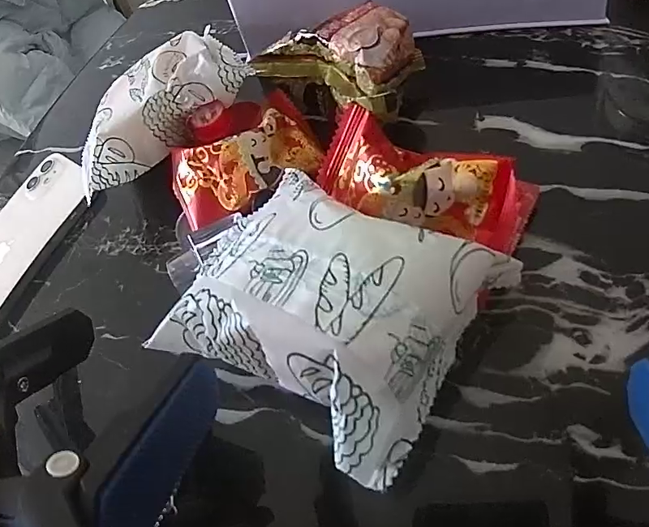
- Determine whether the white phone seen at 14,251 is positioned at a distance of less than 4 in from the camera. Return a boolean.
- false
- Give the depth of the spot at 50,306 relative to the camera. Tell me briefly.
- Depth: 9.1 in.
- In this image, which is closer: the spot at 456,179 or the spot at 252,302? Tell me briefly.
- That would be the spot at 252,302.
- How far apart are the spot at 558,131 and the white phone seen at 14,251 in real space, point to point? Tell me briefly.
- That's roughly 11.7 in.
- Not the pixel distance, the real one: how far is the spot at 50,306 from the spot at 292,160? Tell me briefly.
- Around 5.8 in, point to point.
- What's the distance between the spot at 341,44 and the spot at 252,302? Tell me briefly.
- The distance is about 4.7 in.
